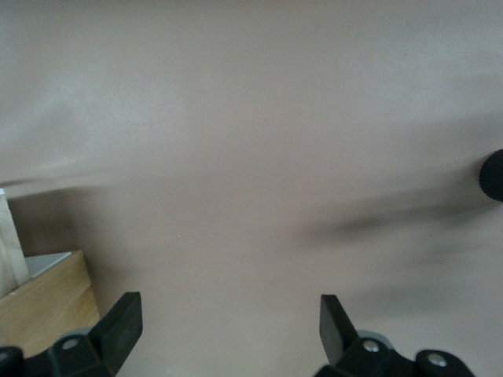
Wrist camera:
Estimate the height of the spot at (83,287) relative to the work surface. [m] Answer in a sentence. Its height is 0.025 m.
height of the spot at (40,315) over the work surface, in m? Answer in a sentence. Its height is 0.134 m.
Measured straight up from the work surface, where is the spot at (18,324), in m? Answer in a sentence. It's 0.173 m up.
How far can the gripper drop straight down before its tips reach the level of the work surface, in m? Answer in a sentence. The drop is 0.395 m.
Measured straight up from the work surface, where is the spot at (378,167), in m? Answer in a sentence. Its height is 0.000 m.
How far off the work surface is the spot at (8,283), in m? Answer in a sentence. It's 0.151 m up.
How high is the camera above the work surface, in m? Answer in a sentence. It's 0.543 m up.
